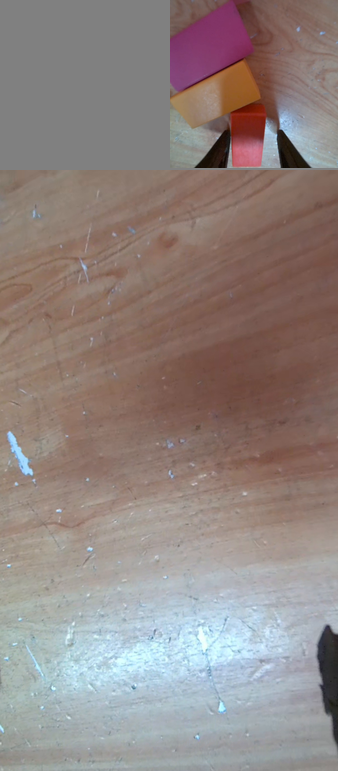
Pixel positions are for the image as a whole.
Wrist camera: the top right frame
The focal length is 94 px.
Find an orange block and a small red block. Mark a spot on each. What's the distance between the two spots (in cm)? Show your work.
Orange block: at (216, 93), depth ≈ 6.7 cm
Small red block: at (247, 135), depth ≈ 8.0 cm
Difference across the image ≈ 4.1 cm
Depth difference = 8.0 − 6.7 = 1.3 cm
Distance = √(difference across the image² + depth difference²) = √(4.1² + 1.3²) = 4.3 cm
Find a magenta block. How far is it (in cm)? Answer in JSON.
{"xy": [201, 46], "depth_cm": 5.7}
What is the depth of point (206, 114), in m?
0.071
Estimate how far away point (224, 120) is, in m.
0.091
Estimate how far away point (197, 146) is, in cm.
10.0
